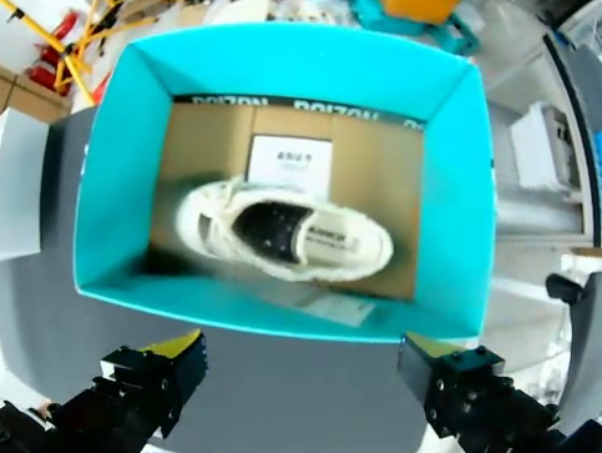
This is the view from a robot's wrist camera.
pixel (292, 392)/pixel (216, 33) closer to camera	pixel (216, 33)
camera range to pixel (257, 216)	28.8 cm
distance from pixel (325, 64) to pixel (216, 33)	12.8 cm
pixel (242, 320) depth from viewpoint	19.9 cm
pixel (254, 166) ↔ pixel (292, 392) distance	32.9 cm
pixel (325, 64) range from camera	26.1 cm
